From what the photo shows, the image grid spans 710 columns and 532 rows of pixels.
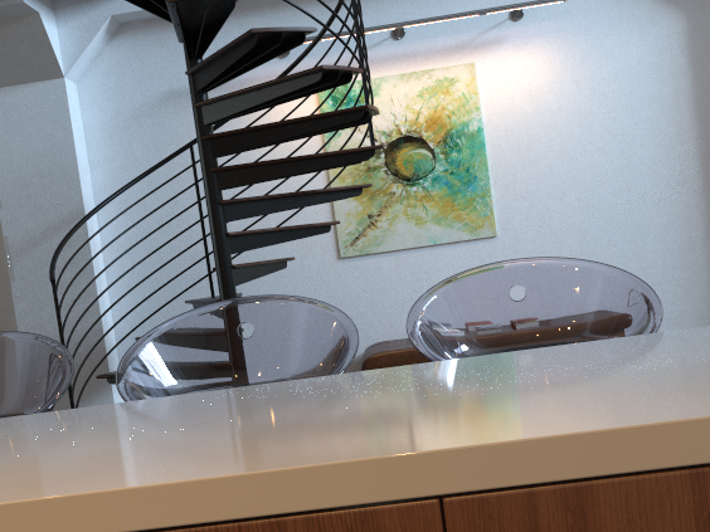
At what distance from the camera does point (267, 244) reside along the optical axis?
6.67 metres

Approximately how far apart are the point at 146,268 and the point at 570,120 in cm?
312

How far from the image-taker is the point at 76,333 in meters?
7.63

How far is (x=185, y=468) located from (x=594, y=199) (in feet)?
22.4

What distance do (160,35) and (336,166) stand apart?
6.85ft

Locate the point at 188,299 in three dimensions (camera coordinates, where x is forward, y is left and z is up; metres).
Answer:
(7.91, 1.19, -0.24)

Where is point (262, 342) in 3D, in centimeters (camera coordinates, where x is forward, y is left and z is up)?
(258, 21, -18)

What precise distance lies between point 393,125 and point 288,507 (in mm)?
6765

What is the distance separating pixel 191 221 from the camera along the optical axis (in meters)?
7.90

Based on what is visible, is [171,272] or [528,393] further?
[171,272]

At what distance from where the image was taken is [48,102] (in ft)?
25.0

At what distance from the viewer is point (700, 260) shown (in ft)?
25.6

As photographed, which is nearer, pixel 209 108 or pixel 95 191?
pixel 209 108

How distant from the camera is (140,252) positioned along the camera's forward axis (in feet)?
26.0

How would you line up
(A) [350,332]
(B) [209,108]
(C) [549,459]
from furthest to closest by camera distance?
(B) [209,108] → (A) [350,332] → (C) [549,459]

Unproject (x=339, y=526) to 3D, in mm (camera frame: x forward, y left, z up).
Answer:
(1205, 17, -285)

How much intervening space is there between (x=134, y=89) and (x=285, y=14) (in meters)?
1.18

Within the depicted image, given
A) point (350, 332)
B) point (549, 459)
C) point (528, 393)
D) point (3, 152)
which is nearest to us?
point (549, 459)

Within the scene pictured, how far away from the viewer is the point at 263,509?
1205mm

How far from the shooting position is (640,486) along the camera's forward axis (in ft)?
3.93

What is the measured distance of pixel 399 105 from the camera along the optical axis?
7842 mm

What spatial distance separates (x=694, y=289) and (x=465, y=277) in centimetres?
563

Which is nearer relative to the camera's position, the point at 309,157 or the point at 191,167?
the point at 309,157
